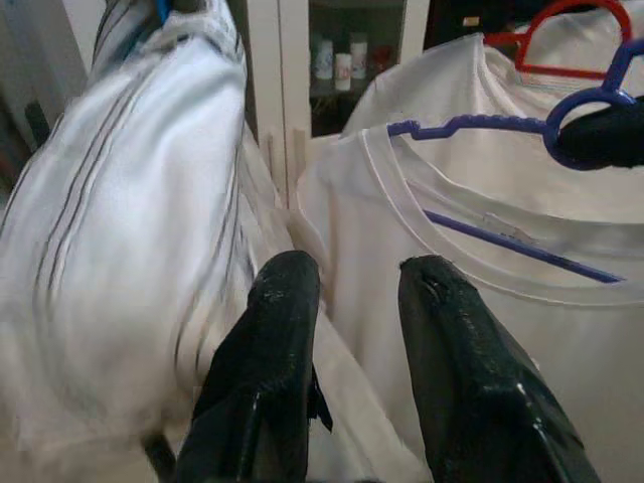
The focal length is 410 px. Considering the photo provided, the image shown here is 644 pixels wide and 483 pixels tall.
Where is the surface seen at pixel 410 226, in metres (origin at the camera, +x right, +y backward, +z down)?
(0.061, -0.293, -0.010)

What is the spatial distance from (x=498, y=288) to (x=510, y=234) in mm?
44

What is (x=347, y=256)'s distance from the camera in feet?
1.090

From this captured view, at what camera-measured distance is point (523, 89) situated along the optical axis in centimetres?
33.4

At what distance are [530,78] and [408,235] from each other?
0.565 ft

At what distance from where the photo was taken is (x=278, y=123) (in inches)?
35.33

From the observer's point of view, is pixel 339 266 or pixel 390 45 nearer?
pixel 339 266

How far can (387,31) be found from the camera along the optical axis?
910 mm

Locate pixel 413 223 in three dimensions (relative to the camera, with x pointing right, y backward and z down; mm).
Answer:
(63, -290, -12)

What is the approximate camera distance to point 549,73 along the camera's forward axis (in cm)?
32.6

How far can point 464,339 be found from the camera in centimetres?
6.5

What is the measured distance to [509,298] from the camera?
30.5 centimetres

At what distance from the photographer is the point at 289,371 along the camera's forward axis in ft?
0.205

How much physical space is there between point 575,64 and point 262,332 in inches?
15.78

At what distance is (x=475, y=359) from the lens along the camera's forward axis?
62 millimetres

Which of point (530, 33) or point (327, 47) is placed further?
point (327, 47)

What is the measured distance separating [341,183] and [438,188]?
2.75 inches

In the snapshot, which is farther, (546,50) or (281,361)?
(546,50)

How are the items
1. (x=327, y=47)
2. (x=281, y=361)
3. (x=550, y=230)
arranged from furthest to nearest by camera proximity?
1. (x=327, y=47)
2. (x=550, y=230)
3. (x=281, y=361)

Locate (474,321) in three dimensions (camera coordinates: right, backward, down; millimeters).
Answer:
(25, -68, 14)

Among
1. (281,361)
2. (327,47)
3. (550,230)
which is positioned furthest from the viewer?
(327,47)

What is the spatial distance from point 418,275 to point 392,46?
964 millimetres

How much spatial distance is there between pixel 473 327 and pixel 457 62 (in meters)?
0.319
